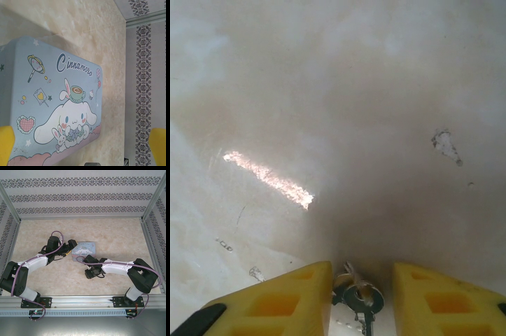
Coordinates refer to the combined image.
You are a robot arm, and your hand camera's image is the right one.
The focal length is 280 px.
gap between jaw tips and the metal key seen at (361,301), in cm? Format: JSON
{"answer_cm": 0.9}
